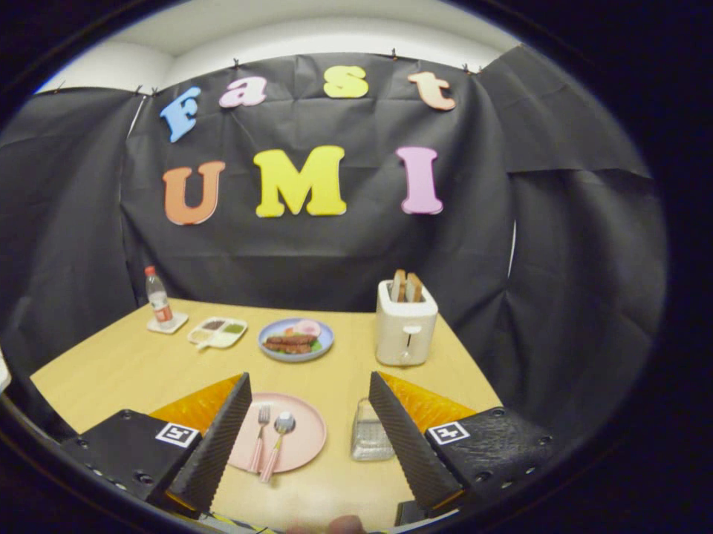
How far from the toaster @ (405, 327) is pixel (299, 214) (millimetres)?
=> It's about 608 mm.
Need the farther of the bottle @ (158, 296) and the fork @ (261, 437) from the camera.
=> That's the bottle.
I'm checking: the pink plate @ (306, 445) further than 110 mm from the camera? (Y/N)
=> Y
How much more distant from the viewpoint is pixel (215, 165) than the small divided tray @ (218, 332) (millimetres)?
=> About 211 mm further away.
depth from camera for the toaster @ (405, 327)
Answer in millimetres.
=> Looks like 481 mm.
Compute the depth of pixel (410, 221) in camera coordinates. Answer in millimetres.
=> I'd estimate 869 mm.
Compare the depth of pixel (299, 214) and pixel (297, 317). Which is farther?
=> Pixel (299, 214).
